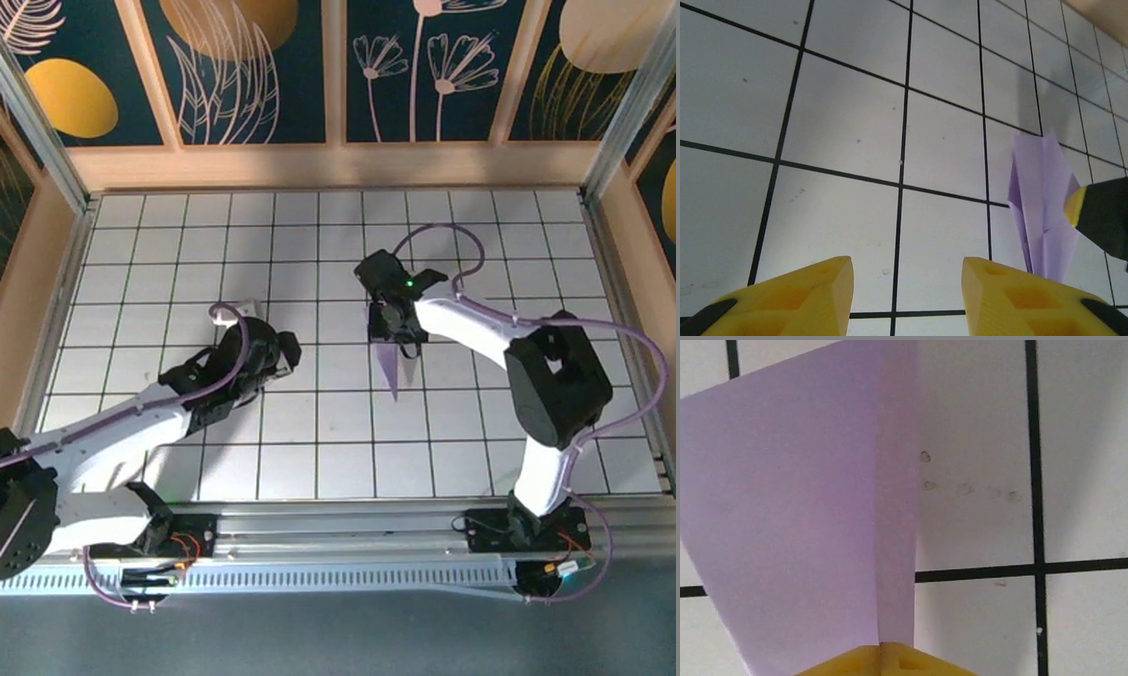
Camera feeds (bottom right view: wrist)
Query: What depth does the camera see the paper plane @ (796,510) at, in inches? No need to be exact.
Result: Roughly 4 in
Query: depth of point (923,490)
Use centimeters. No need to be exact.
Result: Roughly 14 cm
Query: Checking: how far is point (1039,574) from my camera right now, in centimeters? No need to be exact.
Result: Roughly 15 cm
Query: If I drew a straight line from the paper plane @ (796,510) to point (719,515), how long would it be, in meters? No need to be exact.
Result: Roughly 0.02 m
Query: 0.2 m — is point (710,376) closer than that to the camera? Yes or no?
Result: Yes
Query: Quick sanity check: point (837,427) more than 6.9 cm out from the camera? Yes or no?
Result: Yes
